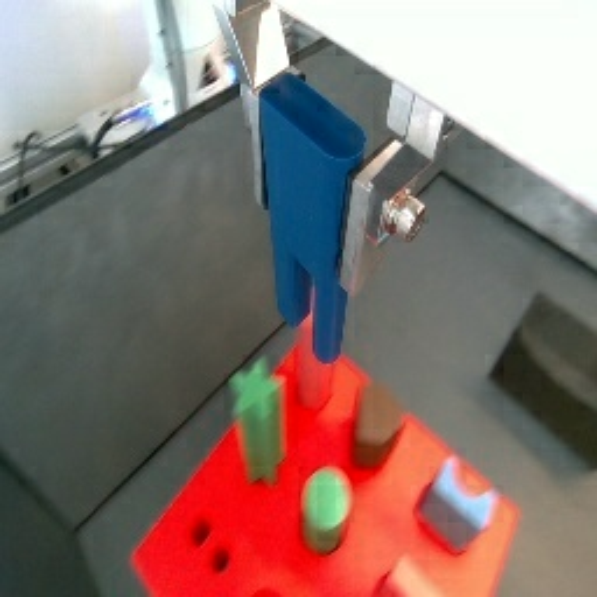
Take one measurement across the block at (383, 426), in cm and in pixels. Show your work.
Physical span ≈ 3.7 cm
Edge pixels: (354, 424), (401, 428)
Apparent span = sqrt((401 - 354)^2 + (428 - 424)^2) = 47 px
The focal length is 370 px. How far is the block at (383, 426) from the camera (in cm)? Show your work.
Distance from the camera = focal length * physical span / apparent span = 370 * 3.7 / 47 = 29.1 cm
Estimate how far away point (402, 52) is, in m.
0.076
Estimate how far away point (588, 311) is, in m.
0.477
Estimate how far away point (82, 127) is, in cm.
68.7
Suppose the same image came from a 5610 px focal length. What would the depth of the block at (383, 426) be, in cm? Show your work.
Distance from the camera = focal length * physical span / apparent span = 5610 * 3.7 / 47 = 441.6 cm
